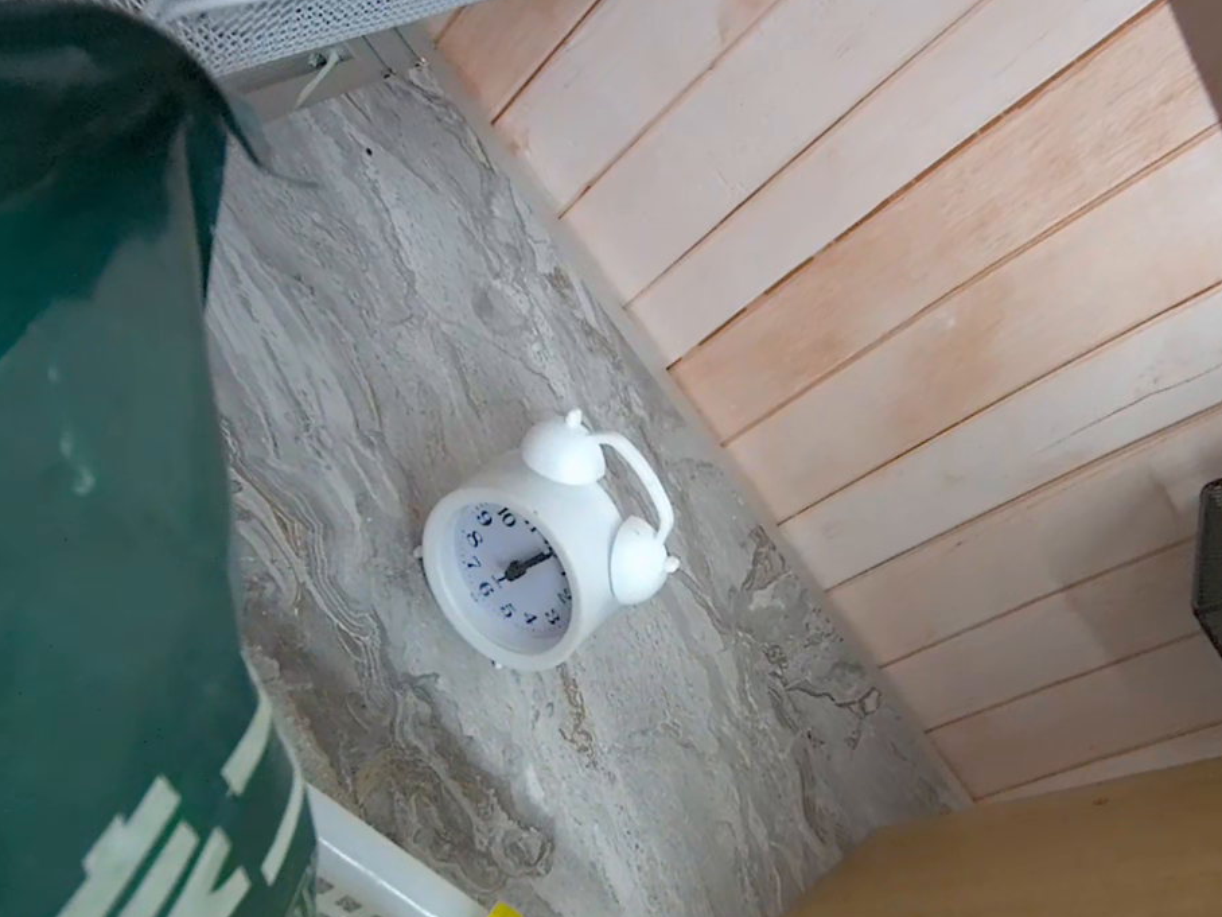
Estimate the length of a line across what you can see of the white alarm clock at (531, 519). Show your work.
Real size ≈ 7.8 cm
Edge pixels: (491, 463), (605, 620)
Apparent size = √((605 - 491)² + (620 - 463)²) = 194 px
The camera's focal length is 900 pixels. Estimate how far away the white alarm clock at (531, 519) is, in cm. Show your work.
Depth = focal length · real size / apparent size = 900 · 7.8 / 194 = 36.2 cm
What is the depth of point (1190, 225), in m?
0.48
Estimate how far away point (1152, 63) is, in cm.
44.8
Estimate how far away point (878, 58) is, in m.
0.49
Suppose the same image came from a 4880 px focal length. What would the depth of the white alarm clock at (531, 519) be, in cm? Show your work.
Depth = focal length · real size / apparent size = 4880 · 7.8 / 194 = 196.2 cm
